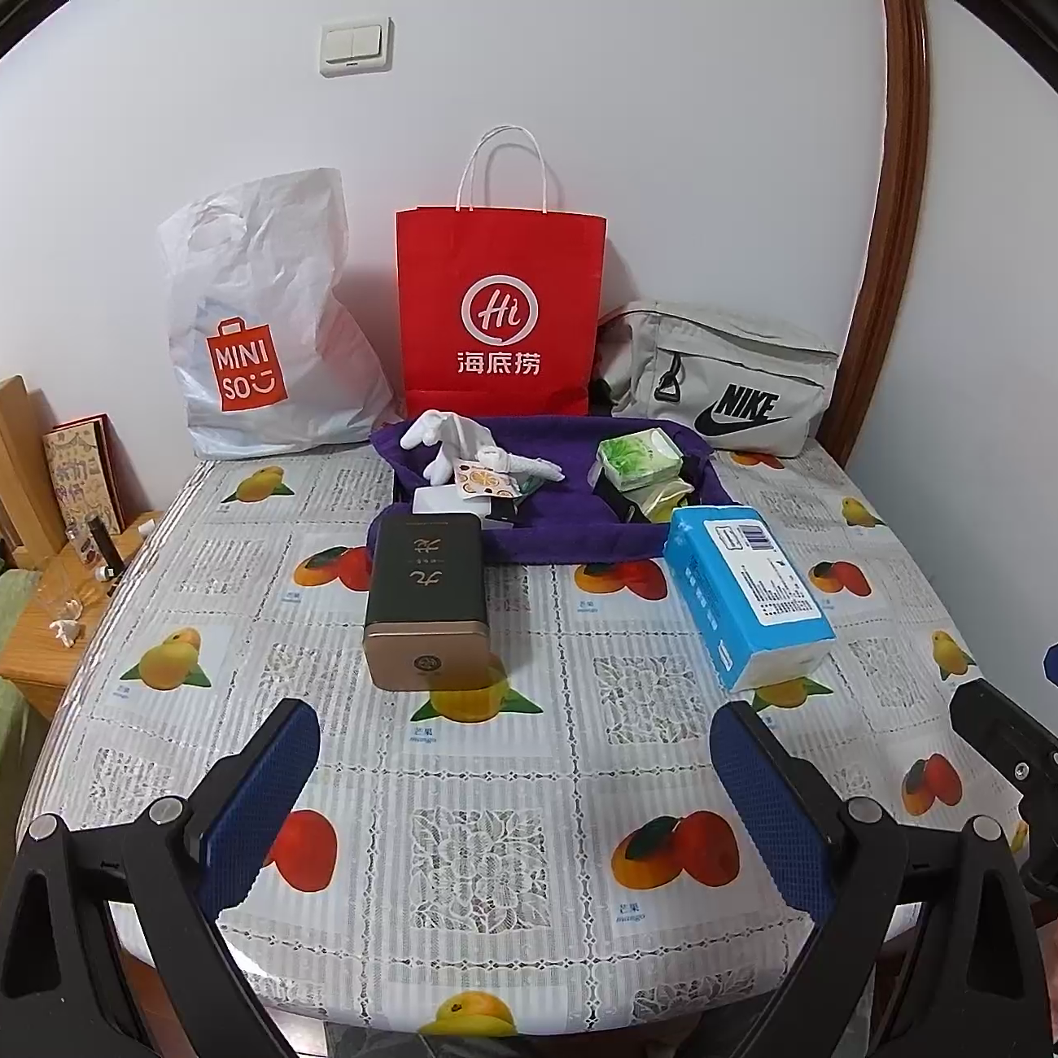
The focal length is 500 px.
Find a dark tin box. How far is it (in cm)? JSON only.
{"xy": [428, 603], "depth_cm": 31.6}
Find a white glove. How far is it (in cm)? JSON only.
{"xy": [458, 448], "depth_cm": 49.3}
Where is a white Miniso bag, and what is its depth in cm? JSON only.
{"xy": [264, 325], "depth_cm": 41.1}
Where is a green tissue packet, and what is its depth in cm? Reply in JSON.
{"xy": [638, 463], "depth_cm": 47.8}
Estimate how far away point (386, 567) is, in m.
0.337
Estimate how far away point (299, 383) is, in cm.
46.6
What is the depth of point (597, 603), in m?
0.410
